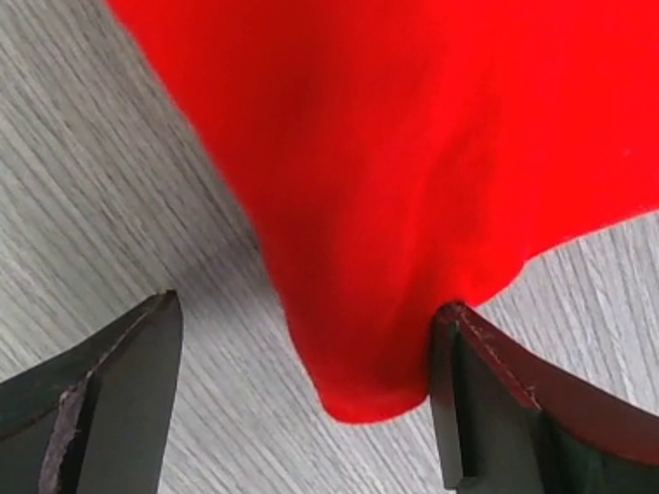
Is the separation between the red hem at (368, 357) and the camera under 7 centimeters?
No

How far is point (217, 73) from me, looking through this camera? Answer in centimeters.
13 centimeters

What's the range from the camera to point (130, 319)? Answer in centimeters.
13 centimeters

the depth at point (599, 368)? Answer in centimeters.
21 centimeters

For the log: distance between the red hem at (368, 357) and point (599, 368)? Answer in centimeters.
9 centimeters

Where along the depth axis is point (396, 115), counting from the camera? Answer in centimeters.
14 centimeters

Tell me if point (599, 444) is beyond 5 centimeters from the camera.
Yes

